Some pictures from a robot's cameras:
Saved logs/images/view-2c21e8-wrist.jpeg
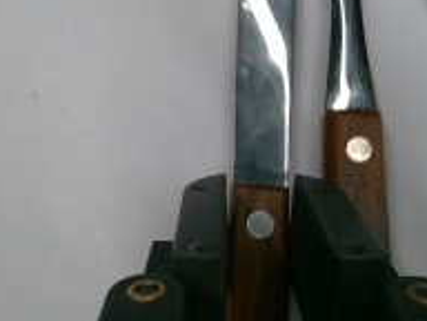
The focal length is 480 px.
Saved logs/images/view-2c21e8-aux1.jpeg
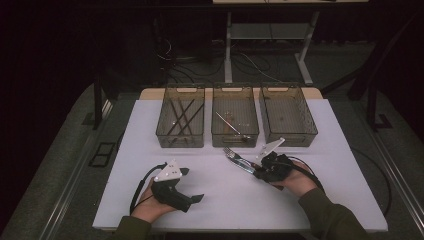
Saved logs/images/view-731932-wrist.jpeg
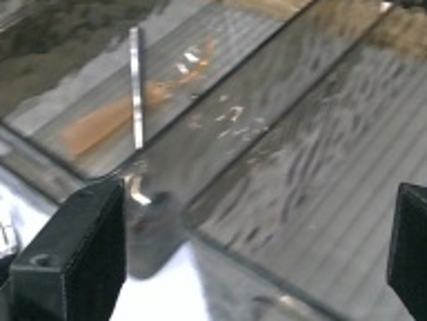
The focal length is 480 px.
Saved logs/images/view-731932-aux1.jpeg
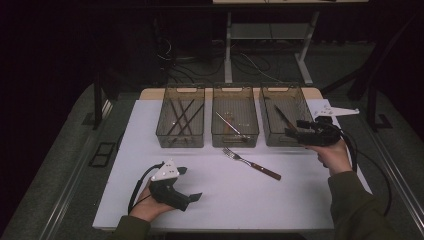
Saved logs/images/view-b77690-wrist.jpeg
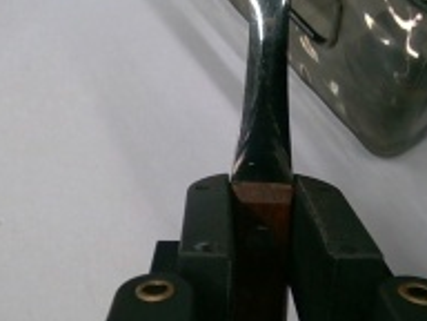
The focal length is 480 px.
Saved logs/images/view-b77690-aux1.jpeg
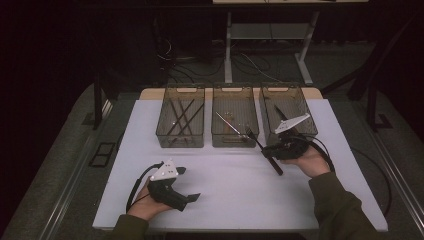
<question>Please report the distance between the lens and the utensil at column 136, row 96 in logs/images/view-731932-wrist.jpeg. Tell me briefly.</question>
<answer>Depth: 33.1 cm.</answer>
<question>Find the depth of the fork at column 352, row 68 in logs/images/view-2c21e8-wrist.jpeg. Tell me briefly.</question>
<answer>Approximately 12.0 cm.</answer>
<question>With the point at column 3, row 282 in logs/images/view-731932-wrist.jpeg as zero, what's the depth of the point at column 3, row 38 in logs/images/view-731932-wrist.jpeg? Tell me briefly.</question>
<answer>Around 4.5 cm deeper.</answer>
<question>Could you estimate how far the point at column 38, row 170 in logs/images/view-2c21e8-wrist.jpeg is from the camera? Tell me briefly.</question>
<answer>Approximately 11.5 cm.</answer>
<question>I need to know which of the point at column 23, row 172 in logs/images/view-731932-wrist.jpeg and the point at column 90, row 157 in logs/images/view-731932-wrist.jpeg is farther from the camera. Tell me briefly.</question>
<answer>Farther: the point at column 90, row 157 in logs/images/view-731932-wrist.jpeg</answer>
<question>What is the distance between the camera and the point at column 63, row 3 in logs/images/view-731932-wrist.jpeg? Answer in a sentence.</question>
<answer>The point at column 63, row 3 in logs/images/view-731932-wrist.jpeg sits about 31.6 cm away.</answer>
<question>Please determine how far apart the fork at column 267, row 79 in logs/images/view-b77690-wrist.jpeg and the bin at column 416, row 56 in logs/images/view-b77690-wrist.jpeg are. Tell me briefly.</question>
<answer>It's about 5.1 cm.</answer>
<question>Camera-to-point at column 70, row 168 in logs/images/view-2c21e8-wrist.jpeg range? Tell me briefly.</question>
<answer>Estimated at 11.6 cm.</answer>
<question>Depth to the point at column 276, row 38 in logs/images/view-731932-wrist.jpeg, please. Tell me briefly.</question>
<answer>Somewhere near 24.5 cm.</answer>
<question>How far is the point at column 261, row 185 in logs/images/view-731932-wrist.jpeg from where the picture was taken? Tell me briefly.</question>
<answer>It's 21.0 cm away.</answer>
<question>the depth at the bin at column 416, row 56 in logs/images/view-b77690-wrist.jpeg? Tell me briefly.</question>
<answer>Approximately 12.8 cm.</answer>
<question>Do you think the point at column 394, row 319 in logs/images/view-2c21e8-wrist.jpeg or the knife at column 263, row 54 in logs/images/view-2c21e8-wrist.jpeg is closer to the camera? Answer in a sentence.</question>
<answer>The nearer one is the point at column 394, row 319 in logs/images/view-2c21e8-wrist.jpeg.</answer>
